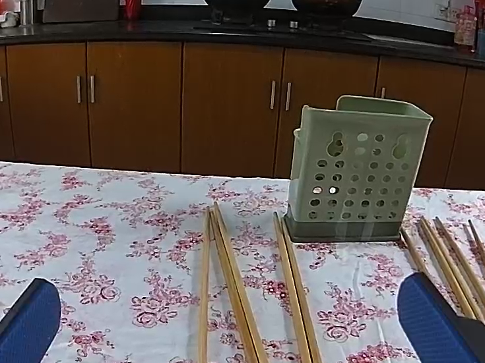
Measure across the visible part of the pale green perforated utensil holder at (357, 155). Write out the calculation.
True size ≈ 15.5 cm
Opposite edges: (352, 241), (366, 97)
Size in the image = √((366 − 352)² + (241 − 97)²) = 145 px
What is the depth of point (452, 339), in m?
0.077
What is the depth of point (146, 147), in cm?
161.5
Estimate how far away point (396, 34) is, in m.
1.965
